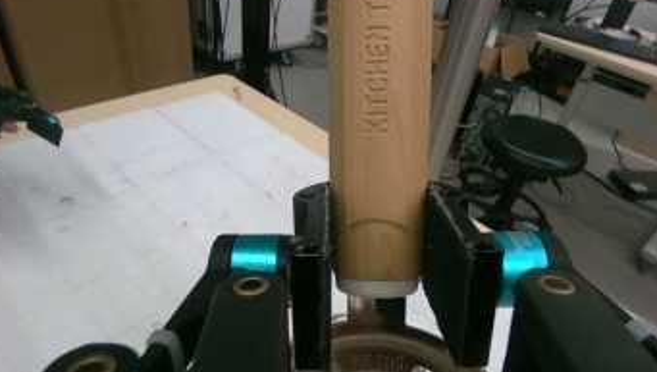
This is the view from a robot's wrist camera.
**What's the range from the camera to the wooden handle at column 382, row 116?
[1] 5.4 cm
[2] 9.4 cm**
2

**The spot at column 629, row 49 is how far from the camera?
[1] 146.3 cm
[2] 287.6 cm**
1

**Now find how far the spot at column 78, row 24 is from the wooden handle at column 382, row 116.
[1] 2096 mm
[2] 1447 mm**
1

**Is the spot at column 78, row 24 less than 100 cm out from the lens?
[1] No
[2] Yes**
1

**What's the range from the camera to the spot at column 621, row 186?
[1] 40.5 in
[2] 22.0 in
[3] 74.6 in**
3

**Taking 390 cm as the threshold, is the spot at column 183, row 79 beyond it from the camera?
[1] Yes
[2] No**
2

